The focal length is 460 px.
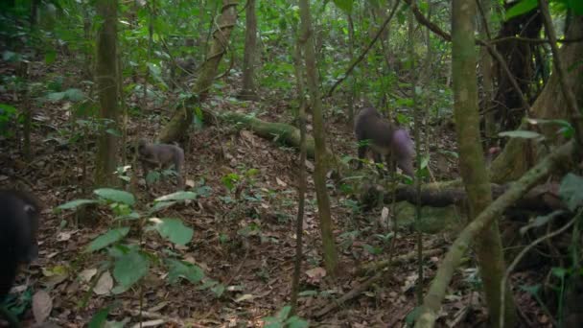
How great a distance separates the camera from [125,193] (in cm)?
232

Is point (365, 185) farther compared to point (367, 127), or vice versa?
point (367, 127)

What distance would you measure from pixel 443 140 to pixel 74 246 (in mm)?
6896

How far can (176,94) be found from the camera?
7477mm

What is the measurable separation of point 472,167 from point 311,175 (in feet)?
18.1

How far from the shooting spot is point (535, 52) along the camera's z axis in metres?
4.88

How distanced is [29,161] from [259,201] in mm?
2956

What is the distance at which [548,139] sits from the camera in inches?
78.2

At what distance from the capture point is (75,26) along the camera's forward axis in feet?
17.4

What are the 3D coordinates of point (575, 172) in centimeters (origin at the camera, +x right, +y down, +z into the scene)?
(161, 5, 259)

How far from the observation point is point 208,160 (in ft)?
23.4

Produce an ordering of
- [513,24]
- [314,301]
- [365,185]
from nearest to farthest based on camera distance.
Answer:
[314,301] → [513,24] → [365,185]

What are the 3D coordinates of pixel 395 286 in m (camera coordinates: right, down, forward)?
(0.88, 1.04, 3.88)

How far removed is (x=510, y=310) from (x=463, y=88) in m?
1.23

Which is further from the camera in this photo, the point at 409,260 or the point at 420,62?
the point at 420,62

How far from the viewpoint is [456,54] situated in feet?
6.79

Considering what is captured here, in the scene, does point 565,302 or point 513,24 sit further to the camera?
point 513,24

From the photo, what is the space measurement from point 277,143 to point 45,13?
14.1 feet

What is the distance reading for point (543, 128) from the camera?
3.10m

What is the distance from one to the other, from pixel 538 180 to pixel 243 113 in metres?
7.03

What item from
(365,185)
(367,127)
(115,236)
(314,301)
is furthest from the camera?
(367,127)

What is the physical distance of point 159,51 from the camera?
18.1ft

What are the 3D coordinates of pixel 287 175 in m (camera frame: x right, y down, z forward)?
(-0.07, 0.17, 7.26)
